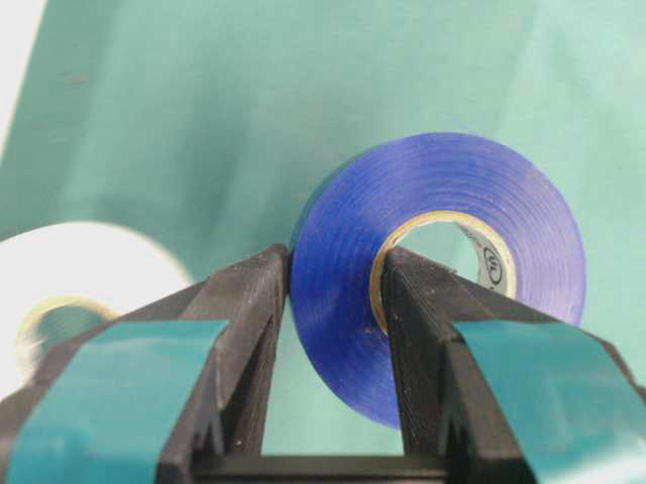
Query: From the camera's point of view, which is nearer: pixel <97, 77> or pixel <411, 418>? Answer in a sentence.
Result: Pixel <411, 418> is closer.
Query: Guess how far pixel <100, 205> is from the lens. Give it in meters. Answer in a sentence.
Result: The depth is 0.204m.
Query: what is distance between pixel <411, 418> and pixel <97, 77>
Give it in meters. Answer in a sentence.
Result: It's about 0.146m.
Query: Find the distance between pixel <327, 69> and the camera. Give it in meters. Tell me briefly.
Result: Approximately 0.218m.
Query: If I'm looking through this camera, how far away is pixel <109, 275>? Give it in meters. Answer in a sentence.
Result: It's about 0.196m away.
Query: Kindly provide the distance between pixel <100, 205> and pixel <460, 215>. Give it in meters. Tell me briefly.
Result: About 0.118m.
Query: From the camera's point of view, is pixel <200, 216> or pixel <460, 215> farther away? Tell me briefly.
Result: Pixel <200, 216>, I'd say.
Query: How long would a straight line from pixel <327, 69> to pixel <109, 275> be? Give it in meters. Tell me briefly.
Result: Looks like 0.099m.
